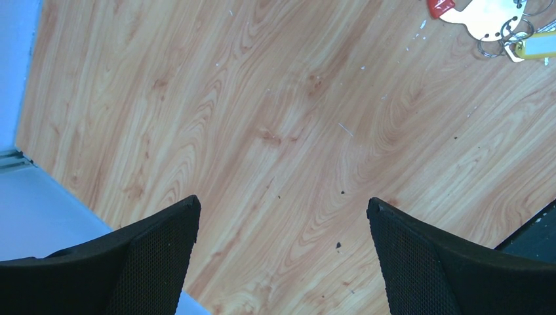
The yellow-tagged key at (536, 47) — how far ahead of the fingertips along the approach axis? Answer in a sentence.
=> Ignoring sideways offset, the yellow-tagged key at (536, 47) is ahead of the fingertips along the tool axis by 169mm.
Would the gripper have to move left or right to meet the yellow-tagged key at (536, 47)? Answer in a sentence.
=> To center on the yellow-tagged key at (536, 47), the arm must translate right.
